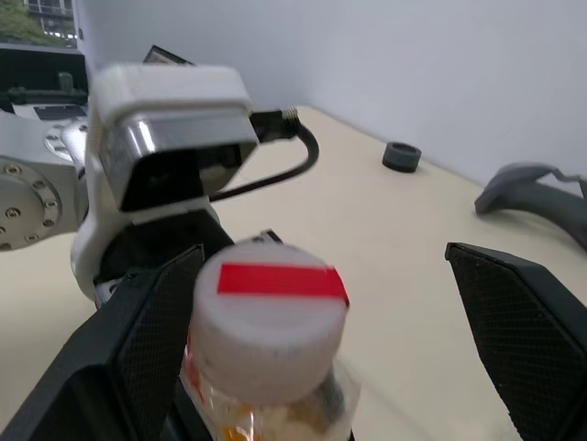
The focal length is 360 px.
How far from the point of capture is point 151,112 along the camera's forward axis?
102 mm

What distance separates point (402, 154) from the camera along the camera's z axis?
2.161 feet

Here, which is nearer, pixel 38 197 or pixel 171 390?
pixel 171 390

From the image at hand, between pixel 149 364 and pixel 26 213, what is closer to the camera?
pixel 149 364

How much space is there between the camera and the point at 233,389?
0.300 ft

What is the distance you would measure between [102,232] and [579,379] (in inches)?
5.87

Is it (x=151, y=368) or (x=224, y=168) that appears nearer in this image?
(x=151, y=368)

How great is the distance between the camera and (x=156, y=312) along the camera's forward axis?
7.1 cm

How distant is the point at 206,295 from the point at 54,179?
0.434 feet

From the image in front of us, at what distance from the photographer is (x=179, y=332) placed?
87 mm

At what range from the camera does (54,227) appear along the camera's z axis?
0.19 metres

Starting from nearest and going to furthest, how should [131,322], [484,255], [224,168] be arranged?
[131,322] → [484,255] → [224,168]

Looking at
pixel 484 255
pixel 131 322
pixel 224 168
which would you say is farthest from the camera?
pixel 224 168

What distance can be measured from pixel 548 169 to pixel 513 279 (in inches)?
21.72

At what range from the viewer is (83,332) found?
6.0cm

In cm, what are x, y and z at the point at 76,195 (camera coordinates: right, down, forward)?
(-10.9, -1.4, 18.8)

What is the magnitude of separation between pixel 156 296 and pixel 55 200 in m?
0.15

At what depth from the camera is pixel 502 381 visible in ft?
0.25

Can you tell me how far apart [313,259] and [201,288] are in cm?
3.5

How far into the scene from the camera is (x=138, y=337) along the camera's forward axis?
6.3 centimetres

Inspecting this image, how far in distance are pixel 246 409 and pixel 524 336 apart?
0.229ft

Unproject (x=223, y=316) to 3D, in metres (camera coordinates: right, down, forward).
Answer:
(-0.015, 0.023, 0.088)

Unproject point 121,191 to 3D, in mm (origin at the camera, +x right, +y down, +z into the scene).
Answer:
(-52, -10, 114)
